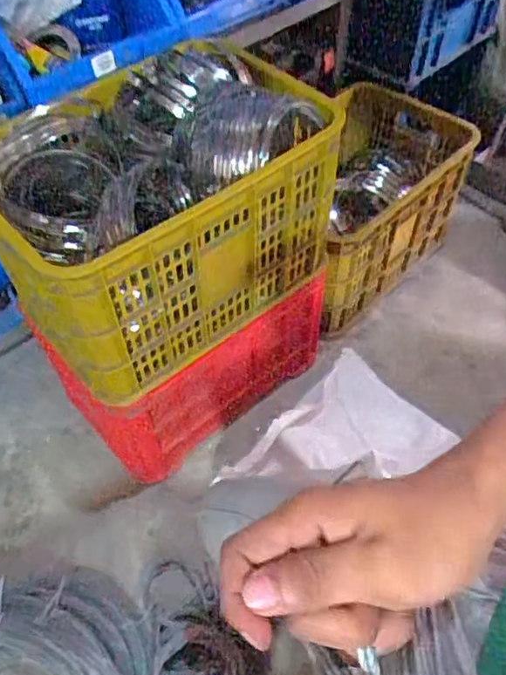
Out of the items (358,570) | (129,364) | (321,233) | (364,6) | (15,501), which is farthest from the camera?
(364,6)

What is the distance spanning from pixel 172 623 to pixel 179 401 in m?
0.420

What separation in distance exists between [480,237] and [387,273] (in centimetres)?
30.6

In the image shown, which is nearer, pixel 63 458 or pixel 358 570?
pixel 358 570

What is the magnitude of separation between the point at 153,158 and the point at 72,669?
2.647 ft

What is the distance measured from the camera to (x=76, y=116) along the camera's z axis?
34.67 inches

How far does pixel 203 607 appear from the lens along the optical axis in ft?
3.295

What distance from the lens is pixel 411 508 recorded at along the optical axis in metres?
0.250

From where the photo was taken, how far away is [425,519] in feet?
0.818

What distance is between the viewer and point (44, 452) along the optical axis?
1271 mm

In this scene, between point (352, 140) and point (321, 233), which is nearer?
point (321, 233)

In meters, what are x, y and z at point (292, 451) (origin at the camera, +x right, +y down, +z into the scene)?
(0.071, 0.206, 1.042)

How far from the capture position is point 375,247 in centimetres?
127.5

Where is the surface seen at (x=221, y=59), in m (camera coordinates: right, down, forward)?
(-0.051, -0.441, 0.938)

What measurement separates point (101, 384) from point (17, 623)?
0.416 m

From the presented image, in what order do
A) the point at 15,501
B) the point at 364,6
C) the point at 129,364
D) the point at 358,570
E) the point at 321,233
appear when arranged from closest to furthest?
1. the point at 358,570
2. the point at 129,364
3. the point at 321,233
4. the point at 15,501
5. the point at 364,6

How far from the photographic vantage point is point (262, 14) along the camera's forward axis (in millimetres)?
1197

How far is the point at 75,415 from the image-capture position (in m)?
1.329

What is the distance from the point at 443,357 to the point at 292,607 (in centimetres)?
122.7

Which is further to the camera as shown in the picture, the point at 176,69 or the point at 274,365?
the point at 274,365

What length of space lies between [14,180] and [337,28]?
93.4 centimetres

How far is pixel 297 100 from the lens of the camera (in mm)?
870

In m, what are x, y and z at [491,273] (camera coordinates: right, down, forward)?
(0.623, -0.166, 1.544)
